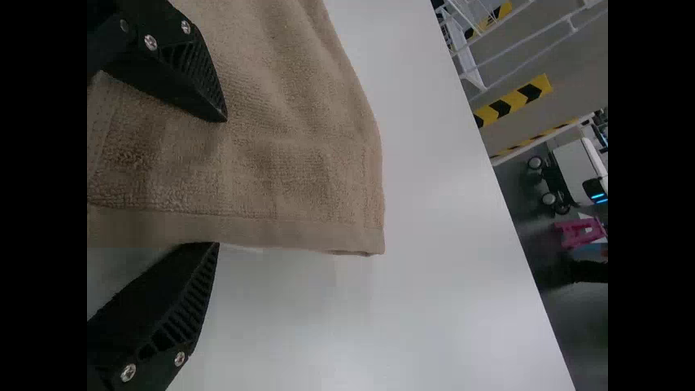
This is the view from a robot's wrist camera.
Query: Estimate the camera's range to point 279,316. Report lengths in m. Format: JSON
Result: {"value_m": 0.18}
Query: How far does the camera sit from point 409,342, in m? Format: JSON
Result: {"value_m": 0.24}
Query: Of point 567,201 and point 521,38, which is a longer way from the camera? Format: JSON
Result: {"value": "point 567,201"}
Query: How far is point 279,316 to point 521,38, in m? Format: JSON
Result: {"value_m": 2.45}
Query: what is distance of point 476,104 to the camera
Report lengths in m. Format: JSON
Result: {"value_m": 2.22}
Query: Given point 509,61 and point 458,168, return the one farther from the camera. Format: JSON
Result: {"value": "point 509,61"}
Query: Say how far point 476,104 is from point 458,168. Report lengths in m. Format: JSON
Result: {"value_m": 2.02}
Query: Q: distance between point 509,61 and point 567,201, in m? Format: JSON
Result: {"value_m": 2.67}
